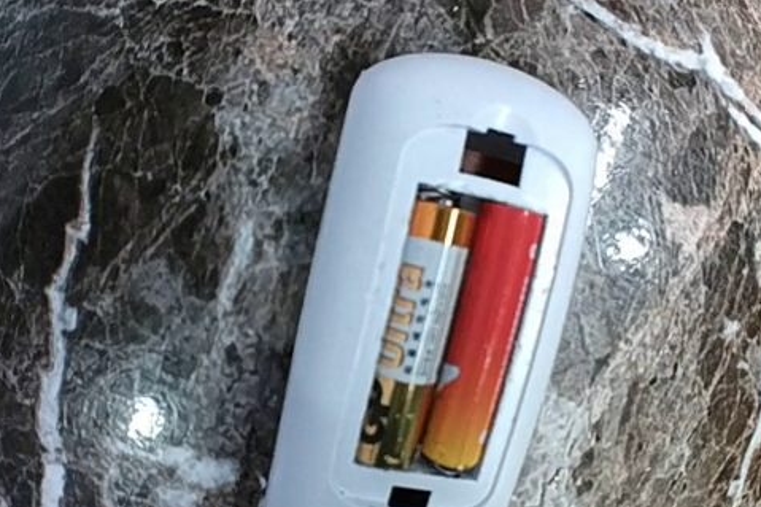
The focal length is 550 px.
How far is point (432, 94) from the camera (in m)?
0.08
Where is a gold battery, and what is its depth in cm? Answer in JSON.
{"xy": [412, 340], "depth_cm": 8.0}
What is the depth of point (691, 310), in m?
0.11
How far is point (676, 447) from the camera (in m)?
0.11
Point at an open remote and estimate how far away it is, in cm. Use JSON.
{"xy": [388, 102], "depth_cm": 7.9}
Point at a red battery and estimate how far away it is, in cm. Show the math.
Location: (486, 325)
Endpoints: (449, 469), (515, 207)
Size in the image = √((515 - 449)² + (469 - 207)²) = 270 px
True size ≈ 4.2 cm
Depth = focal length × true size / size in the image = 550 × 4.2 / 270 = 8.6 cm
